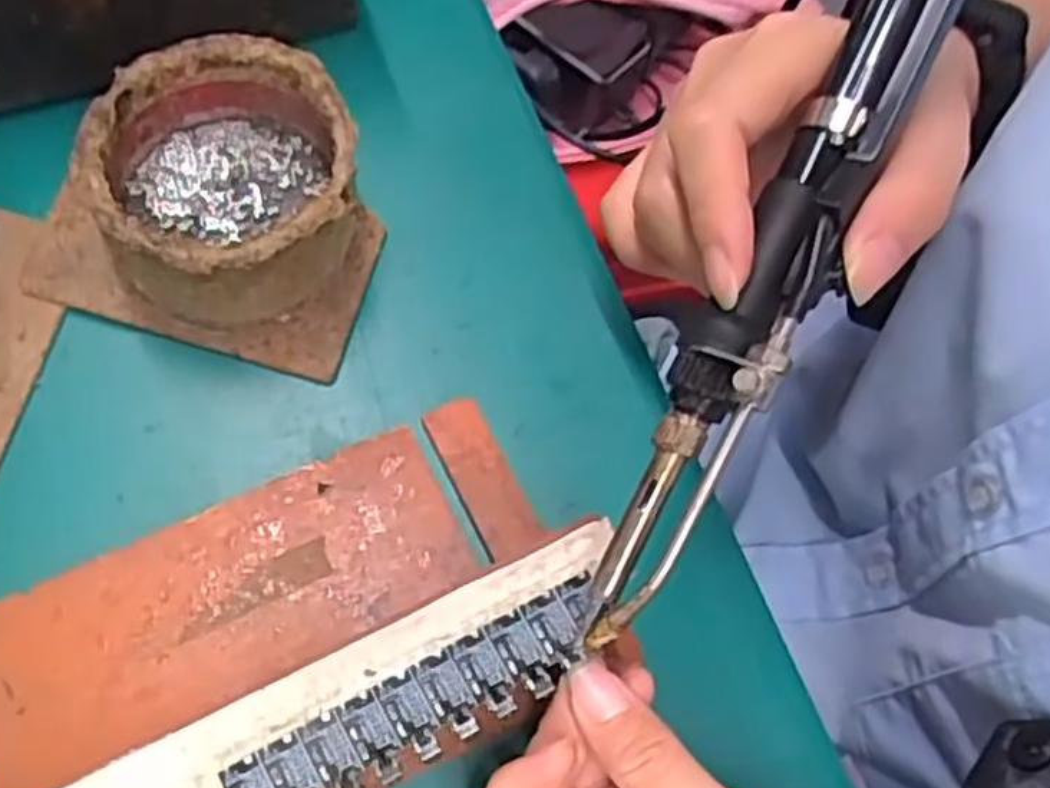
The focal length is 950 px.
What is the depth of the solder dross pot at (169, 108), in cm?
30.9
